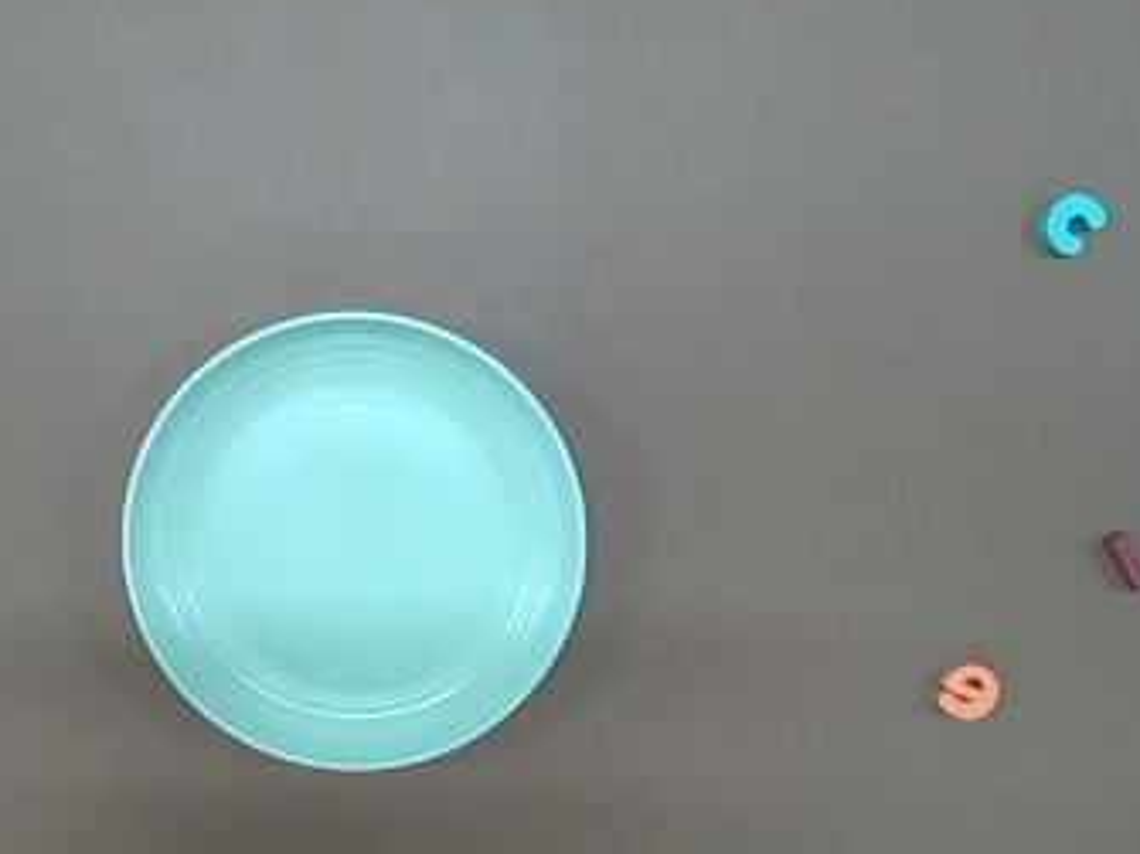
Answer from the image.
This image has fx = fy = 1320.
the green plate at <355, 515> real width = 8 inches
